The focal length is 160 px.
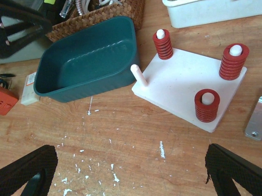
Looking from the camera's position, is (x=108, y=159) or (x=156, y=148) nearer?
(x=156, y=148)

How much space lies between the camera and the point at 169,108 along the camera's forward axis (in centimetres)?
26.9

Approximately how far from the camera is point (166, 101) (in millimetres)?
276

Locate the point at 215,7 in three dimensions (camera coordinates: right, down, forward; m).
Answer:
(0.161, -0.169, 0.295)

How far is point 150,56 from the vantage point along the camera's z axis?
35.3 cm

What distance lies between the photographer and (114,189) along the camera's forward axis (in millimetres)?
254

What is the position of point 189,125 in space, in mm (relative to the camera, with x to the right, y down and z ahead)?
(97, 46, 258)

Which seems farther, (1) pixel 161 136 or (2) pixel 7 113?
(2) pixel 7 113

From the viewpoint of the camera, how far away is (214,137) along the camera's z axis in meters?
0.237

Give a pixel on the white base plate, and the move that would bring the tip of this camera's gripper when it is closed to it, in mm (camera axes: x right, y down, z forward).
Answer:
(180, 87), offset (88, -49, 182)

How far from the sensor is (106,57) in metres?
0.397

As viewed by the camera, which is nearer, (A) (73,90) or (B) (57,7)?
(A) (73,90)

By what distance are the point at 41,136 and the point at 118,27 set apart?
1.018 feet

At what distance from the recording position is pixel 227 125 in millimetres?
237

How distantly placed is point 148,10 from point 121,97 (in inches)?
10.42

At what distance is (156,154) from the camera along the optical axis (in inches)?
10.08

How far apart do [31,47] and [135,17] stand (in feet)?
1.020

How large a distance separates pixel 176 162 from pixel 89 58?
32.4 cm
